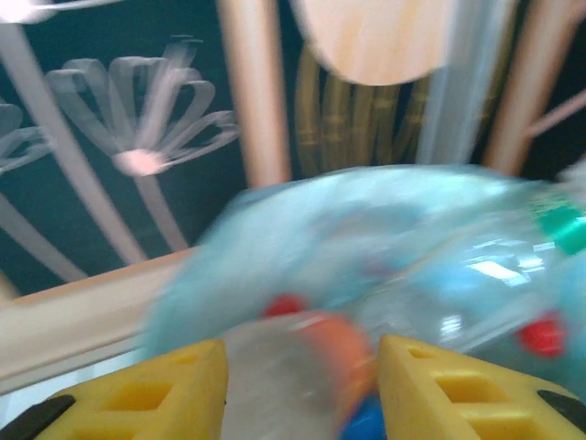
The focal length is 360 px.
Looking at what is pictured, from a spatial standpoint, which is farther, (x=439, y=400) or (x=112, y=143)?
(x=112, y=143)

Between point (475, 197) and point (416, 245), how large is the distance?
0.170 feet

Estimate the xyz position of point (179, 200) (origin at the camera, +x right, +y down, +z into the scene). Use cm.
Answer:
(-13.4, -2.8, 42.9)

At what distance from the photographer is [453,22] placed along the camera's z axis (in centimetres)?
41.1

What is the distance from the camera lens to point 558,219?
18.0 cm

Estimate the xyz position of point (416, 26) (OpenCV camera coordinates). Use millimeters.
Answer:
(138, -221, 402)

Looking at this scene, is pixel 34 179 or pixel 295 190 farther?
pixel 34 179

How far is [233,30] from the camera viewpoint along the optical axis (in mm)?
341

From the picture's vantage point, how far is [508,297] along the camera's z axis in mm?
202

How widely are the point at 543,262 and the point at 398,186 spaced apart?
102 mm

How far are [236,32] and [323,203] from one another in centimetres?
20.8

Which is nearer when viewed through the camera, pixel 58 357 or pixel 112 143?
pixel 112 143

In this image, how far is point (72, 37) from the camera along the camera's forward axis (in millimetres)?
301

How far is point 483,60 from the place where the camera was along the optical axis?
1.362 feet

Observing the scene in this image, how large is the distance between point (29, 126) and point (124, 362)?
311 mm

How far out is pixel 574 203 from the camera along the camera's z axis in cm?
17.7

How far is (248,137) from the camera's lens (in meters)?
0.412

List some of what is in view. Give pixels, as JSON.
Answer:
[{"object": "blue-green bag", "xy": [275, 247]}, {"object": "orange label", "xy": [346, 346]}]
